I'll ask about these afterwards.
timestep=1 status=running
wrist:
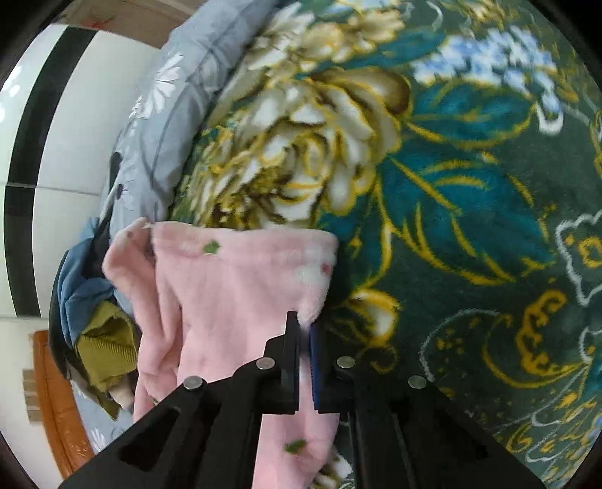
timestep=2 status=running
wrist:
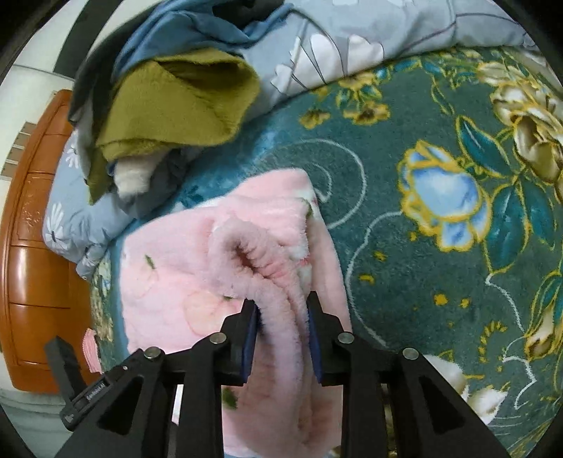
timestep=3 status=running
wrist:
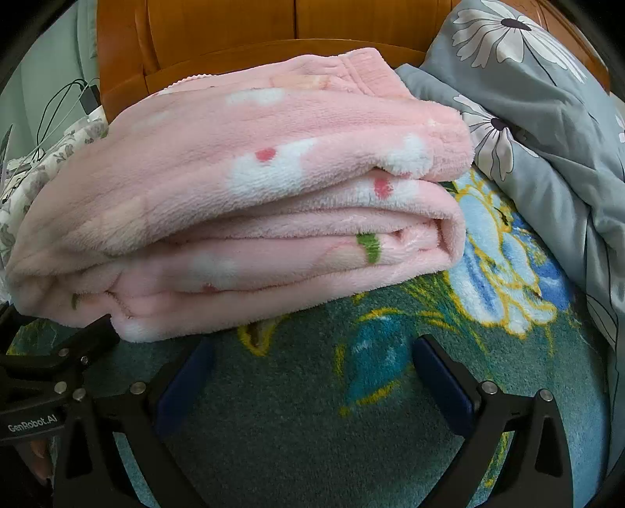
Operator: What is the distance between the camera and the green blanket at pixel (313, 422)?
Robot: approximately 93 mm
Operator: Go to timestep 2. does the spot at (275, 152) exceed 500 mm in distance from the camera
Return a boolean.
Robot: false
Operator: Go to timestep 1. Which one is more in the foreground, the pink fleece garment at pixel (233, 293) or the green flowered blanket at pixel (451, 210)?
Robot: the green flowered blanket
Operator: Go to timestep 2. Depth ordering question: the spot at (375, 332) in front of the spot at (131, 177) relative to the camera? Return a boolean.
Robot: true
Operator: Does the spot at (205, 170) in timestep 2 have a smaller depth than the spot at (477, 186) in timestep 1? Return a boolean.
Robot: false
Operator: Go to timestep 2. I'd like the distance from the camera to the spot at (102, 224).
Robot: approximately 424 mm
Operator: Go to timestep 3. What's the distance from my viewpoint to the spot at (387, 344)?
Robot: approximately 115 mm
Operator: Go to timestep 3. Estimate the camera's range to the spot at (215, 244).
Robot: approximately 93 mm
